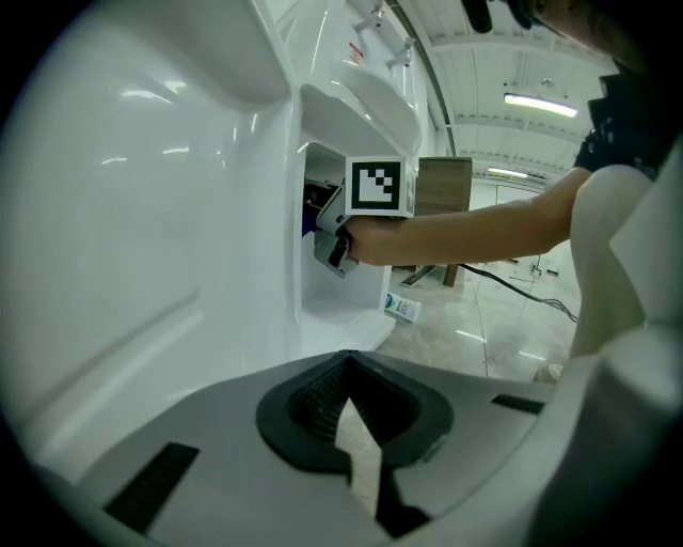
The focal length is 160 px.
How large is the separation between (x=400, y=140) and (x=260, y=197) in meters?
0.240

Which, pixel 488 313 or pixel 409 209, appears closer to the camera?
pixel 409 209

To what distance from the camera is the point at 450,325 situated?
45.7cm

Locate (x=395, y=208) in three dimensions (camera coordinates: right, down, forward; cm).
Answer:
(5.3, -6.5, 15.6)

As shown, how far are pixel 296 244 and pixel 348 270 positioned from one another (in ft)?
0.306

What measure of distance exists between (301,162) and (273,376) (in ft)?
0.614

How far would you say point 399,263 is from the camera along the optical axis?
18.6cm

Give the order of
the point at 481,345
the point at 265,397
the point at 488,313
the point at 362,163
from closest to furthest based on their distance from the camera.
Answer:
1. the point at 265,397
2. the point at 362,163
3. the point at 481,345
4. the point at 488,313

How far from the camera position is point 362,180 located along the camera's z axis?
0.509 feet

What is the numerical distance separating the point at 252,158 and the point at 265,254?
72 mm

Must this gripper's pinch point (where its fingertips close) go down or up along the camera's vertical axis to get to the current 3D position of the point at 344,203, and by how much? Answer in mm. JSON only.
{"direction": "up", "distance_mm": 130}

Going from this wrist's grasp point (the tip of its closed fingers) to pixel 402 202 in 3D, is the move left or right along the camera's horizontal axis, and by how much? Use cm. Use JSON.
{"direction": "right", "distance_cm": 5.3}

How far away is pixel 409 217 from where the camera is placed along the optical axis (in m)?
0.171

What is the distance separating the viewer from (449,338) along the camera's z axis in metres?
0.397

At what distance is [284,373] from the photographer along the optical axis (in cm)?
7.5

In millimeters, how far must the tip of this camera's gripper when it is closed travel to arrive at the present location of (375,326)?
277

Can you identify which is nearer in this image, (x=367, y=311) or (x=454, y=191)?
(x=367, y=311)

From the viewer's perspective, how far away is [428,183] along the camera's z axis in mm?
827

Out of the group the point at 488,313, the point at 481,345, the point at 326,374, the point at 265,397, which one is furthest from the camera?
the point at 488,313

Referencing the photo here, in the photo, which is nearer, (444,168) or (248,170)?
(248,170)

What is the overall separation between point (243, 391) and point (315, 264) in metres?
0.365

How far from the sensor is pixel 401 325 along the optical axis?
448mm

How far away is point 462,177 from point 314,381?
1075 millimetres

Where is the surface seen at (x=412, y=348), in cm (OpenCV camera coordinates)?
(17.0, 19.0, 35.8)

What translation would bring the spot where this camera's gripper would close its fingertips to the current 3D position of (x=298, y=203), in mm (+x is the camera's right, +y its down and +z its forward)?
(-56, -126, 51)

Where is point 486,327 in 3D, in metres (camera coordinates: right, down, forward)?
(0.503, 0.197, 0.442)

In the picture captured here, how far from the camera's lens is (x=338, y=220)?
185 millimetres
